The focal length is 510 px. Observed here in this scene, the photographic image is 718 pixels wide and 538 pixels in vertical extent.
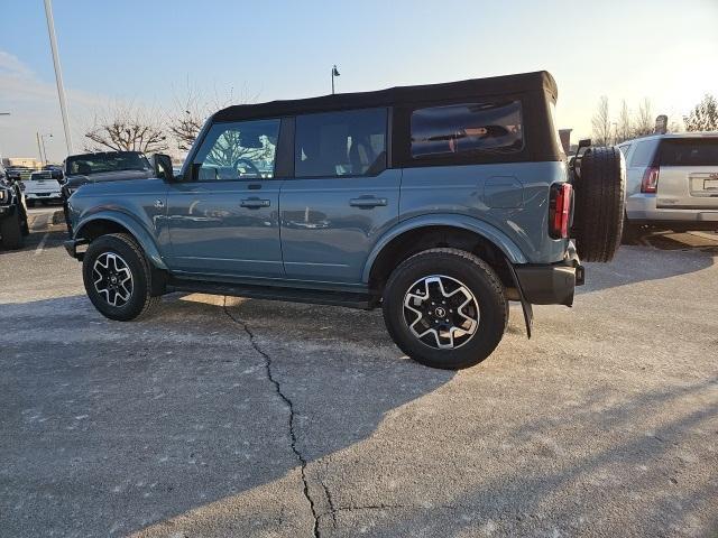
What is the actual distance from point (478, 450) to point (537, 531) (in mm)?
602

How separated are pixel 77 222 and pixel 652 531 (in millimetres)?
5181

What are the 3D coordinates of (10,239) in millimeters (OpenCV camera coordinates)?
(-6431, -549, 9414)

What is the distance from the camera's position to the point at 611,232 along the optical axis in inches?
145

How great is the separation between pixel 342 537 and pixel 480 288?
1884 millimetres

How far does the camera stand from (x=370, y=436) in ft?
8.99

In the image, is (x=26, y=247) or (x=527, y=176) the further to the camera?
(x=26, y=247)

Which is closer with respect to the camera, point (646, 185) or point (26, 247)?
point (646, 185)

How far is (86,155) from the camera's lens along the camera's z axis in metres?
11.5

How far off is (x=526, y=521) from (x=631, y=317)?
3357 mm

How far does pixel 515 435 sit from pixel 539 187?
1519mm

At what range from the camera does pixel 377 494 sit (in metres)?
2.26

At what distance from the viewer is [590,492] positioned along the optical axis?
224 centimetres

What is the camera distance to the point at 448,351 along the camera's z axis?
354 centimetres

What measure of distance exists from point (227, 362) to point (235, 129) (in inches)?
77.3

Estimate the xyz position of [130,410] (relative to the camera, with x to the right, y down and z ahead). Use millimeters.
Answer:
(-1371, 852, 3062)

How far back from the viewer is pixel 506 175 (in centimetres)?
331

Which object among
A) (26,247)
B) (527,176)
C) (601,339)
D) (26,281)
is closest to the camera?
(527,176)

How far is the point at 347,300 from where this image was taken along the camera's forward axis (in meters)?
3.88

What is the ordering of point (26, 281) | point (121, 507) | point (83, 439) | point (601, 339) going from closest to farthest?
point (121, 507) → point (83, 439) → point (601, 339) → point (26, 281)

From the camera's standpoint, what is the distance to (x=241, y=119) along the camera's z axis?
4305 millimetres

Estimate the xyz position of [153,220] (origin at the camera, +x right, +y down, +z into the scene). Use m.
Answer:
(-1.87, -0.44, 4.63)
